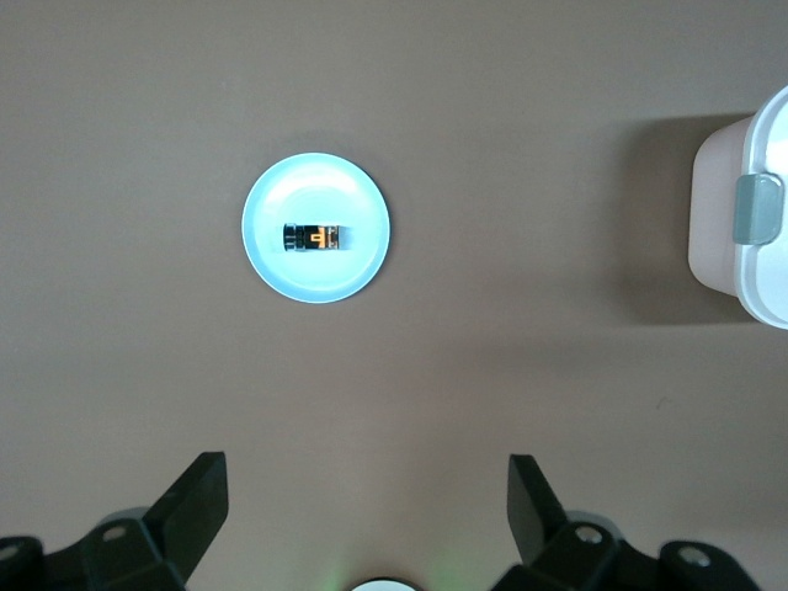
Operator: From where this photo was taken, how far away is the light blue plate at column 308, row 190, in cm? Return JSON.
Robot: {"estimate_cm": 59.5}
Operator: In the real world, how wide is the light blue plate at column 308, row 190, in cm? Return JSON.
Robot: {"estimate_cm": 18.4}
